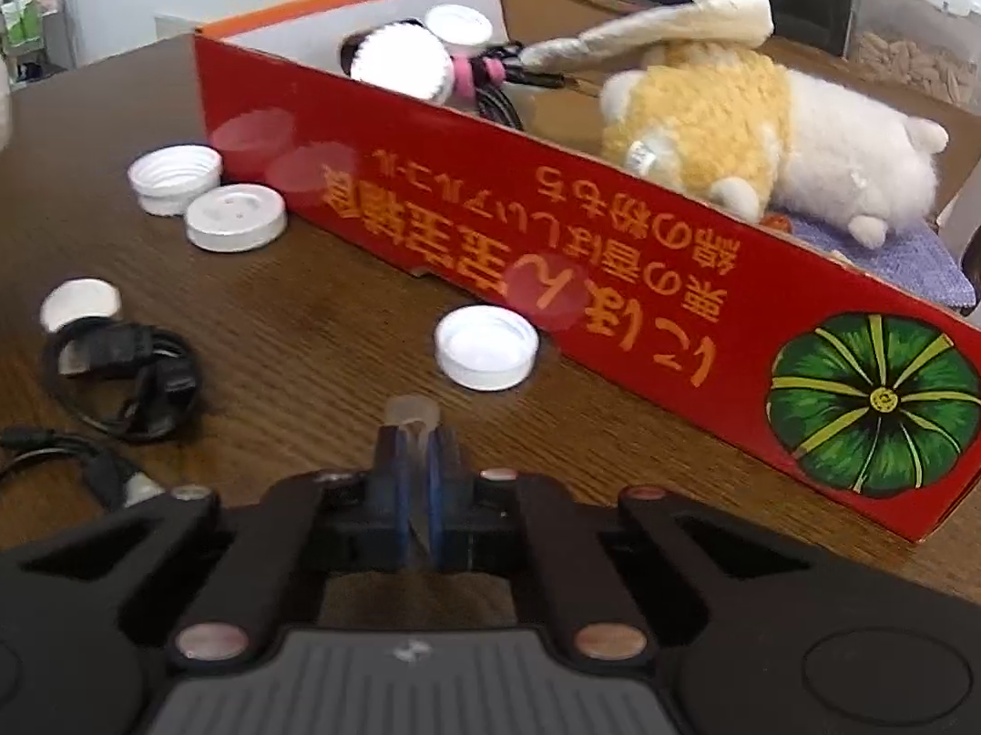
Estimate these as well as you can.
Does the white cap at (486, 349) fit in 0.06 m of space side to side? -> Yes
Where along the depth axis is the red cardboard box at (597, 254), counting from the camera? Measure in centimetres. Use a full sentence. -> The camera is separated from the red cardboard box at (597, 254) by 18.1 cm.
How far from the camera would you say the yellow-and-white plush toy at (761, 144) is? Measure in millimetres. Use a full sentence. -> Along the camera's viewing axis, the yellow-and-white plush toy at (761, 144) is 174 mm out.
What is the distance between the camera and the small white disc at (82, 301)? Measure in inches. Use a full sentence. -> The small white disc at (82, 301) sits 8.3 in from the camera.
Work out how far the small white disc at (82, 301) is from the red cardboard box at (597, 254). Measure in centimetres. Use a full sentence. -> distance from the small white disc at (82, 301) to the red cardboard box at (597, 254) is roughly 16.7 cm
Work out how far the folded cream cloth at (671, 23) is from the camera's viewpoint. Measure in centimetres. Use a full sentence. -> Along the camera's viewing axis, the folded cream cloth at (671, 23) is 19.6 cm out.
